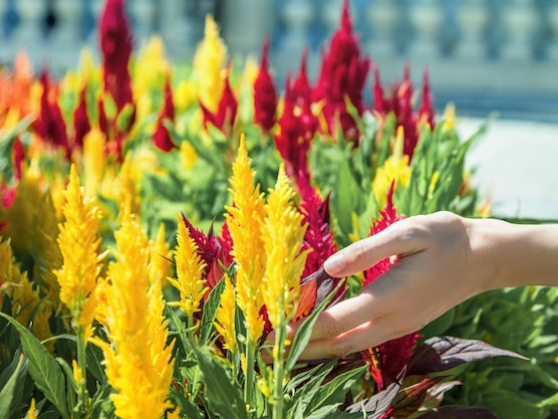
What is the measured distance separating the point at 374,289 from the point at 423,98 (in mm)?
1713

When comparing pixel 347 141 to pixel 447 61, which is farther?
pixel 447 61

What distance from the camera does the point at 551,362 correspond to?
8.11ft

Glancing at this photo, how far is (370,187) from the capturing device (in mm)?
2374

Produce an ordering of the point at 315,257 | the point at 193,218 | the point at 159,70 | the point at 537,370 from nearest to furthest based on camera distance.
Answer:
the point at 315,257 < the point at 537,370 < the point at 193,218 < the point at 159,70

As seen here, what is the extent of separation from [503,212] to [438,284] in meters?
3.08

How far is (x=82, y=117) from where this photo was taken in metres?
3.06

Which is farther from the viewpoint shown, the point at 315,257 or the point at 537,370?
the point at 537,370

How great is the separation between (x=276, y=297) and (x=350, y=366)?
482mm

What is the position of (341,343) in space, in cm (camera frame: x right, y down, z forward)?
(9, 19, 137)

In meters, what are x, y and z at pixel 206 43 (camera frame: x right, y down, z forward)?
(-0.25, -0.57, 3.26)

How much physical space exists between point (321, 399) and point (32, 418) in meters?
0.39

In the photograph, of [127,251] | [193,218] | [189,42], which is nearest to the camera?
[127,251]

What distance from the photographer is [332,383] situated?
126 cm

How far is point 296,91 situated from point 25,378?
6.14ft

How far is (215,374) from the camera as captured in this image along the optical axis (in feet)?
3.70

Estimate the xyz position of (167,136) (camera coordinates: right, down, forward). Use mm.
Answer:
(-379, -248, 3224)

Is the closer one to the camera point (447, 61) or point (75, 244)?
point (75, 244)

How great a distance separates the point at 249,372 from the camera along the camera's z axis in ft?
3.81

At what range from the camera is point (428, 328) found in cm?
191

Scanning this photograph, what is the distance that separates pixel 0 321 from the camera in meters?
1.52

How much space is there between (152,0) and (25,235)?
757cm

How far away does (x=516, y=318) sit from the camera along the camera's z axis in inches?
87.0
